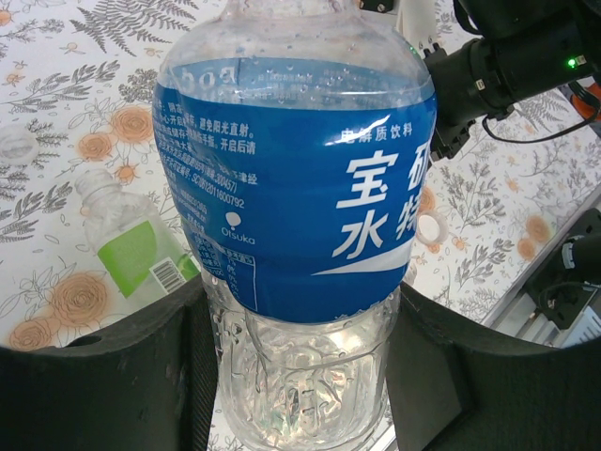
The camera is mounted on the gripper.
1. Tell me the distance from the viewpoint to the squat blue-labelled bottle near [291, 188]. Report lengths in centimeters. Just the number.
6.3
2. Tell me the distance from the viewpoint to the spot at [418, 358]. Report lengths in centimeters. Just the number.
8.5
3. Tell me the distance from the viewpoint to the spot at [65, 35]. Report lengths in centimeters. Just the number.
36.9
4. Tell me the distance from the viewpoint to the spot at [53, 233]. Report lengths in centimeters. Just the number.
30.8
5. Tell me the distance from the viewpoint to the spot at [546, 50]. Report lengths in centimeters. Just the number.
23.6
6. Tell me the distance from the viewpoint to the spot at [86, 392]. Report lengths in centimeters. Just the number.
5.5
